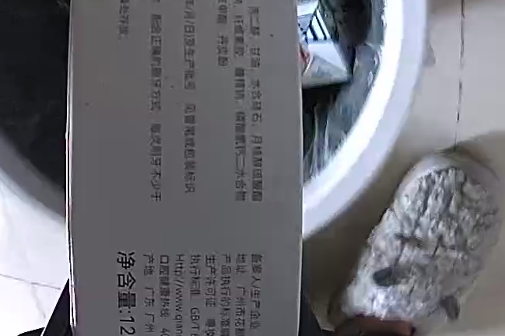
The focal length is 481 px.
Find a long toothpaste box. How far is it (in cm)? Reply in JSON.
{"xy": [185, 231], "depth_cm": 9.3}
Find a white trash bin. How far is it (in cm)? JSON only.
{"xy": [406, 14], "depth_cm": 14.8}
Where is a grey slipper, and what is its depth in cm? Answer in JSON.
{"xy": [427, 240], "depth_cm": 38.7}
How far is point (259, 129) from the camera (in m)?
0.095
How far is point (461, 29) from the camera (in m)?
0.360
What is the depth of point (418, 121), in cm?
41.2
